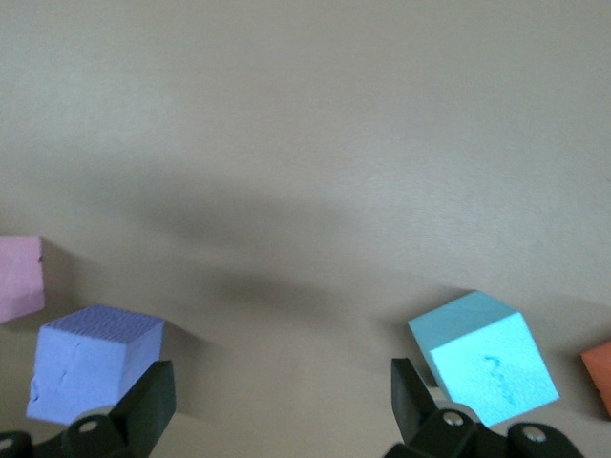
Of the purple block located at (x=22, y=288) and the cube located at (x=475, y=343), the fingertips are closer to the cube.
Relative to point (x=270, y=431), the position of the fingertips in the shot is higher.
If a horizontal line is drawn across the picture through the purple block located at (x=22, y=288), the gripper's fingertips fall below it.
